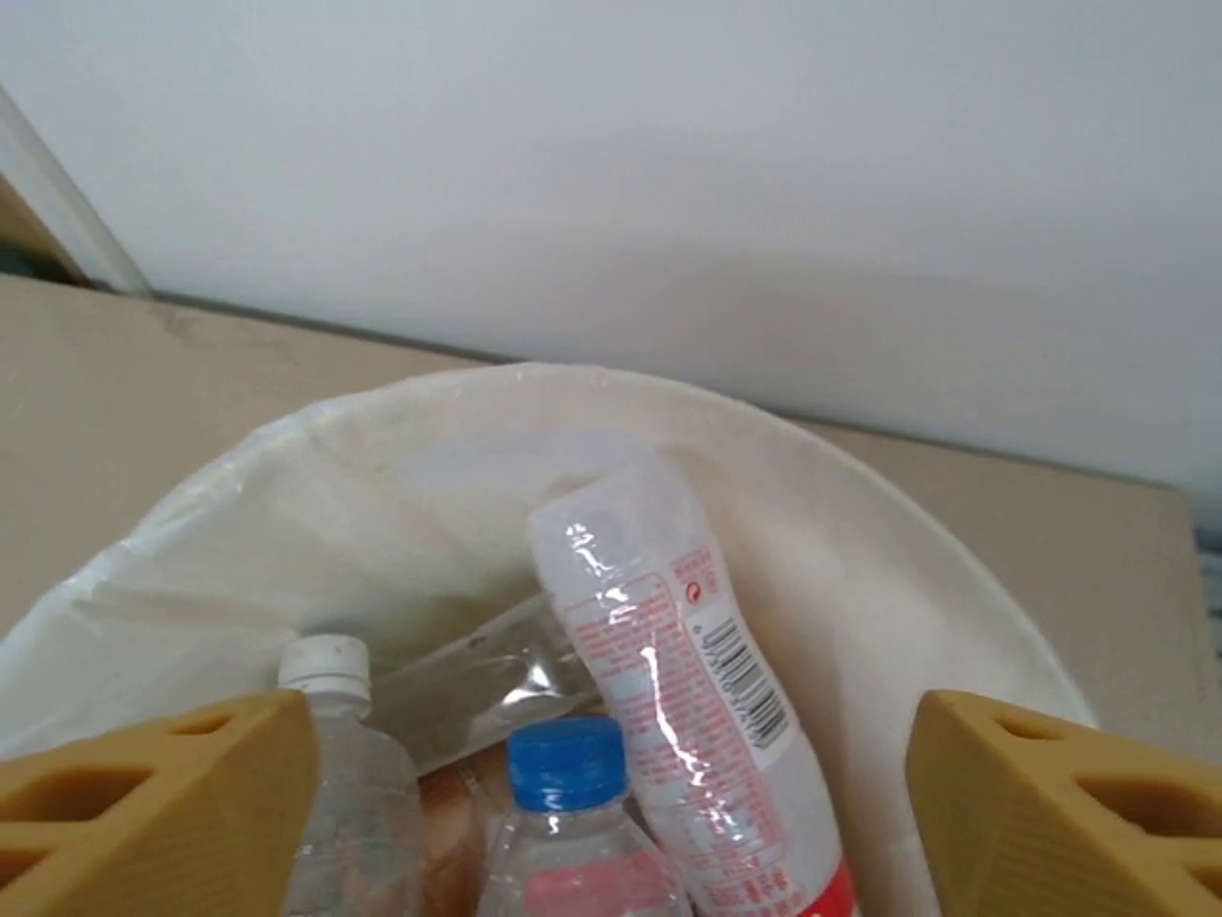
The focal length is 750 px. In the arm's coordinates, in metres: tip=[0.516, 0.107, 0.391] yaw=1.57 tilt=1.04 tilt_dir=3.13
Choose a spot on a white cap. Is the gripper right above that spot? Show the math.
White cap: pixel (325, 663)
Spot straight below the gripper: (604, 836)
Offset right in the image ≈ -0.096 m
Offset up in the image ≈ 0.056 m
Image right, in the arm's axes = (cos(yaw), sin(yaw)) = (cos(1.57), sin(1.57)) = (0.001, 1.000)
Image up, in the arm's axes = (-sin(yaw), cos(yaw)) = (-1.000, 0.001)
Move = offset right * image right + offset up * image up = -0.096 * (0.001, 1.000) + 0.056 * (-1.000, 0.001) = (-0.056, -0.096) m
Target = tip + move = (0.516, 0.107) + (-0.056, -0.096) = (0.460, 0.011) m
Distance to move = sqrt((-0.056)^2 + (-0.096)^2) = 0.111 m
Lined up (within 0.02 m)? 0.111 >= 0.02, so no
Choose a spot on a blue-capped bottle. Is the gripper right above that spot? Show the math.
Blue-capped bottle: pixel (569, 854)
Spot straight below the gripper: (604, 836)
Offset right in the image ≈ -0.009 m
Offset up in the image ≈ -0.004 m
Image right, in the arm's axes = (cos(yaw), sin(yaw)) = (cos(1.57), sin(1.57)) = (0.001, 1.000)
Image up, in the arm's axes = (-sin(yaw), cos(yaw)) = (-1.000, 0.001)
Move = offset right * image right + offset up * image up = -0.009 * (0.001, 1.000) + (-0.004) * (-1.000, 0.001) = (0.004, -0.009) m
Target = tip + move = (0.516, 0.107) + (0.004, -0.009) = (0.520, 0.098) m
Distance to move = sqrt(0.004^2 + (-0.009)^2) = 0.010 m
Lined up (within 0.02 m)? 0.010 < 0.02, so yes
